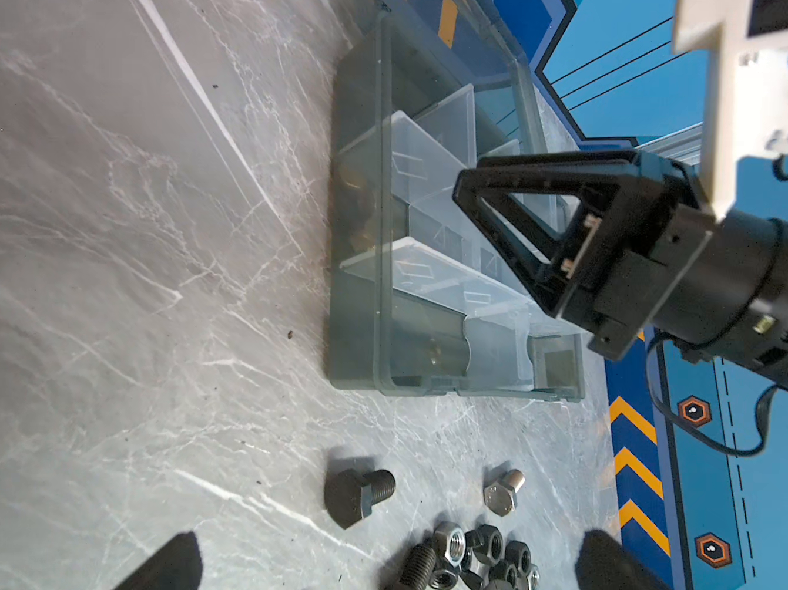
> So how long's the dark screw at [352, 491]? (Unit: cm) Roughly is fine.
In real life, the dark screw at [352, 491] is about 4 cm long.
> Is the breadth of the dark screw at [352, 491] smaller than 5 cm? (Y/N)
Y
